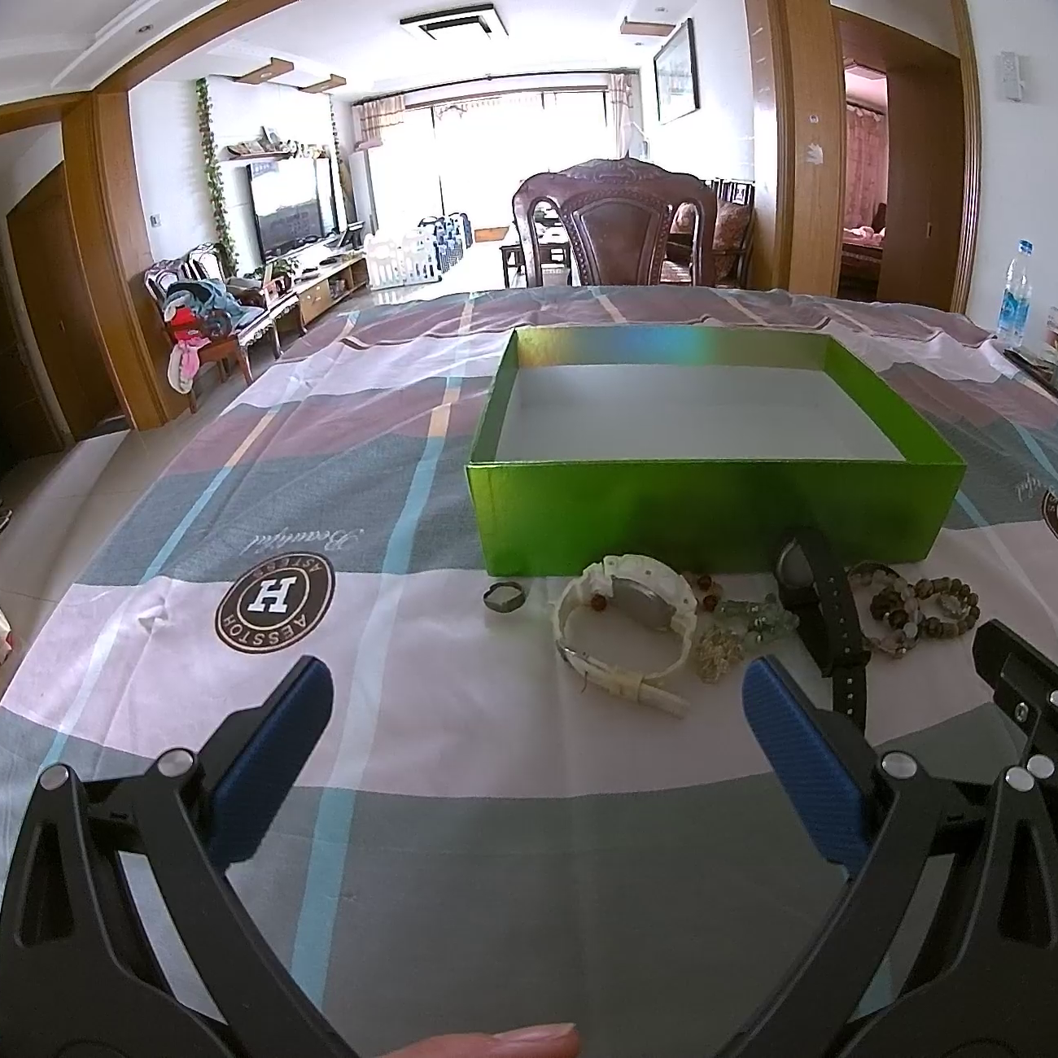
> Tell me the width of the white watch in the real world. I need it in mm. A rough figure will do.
approximately 67 mm
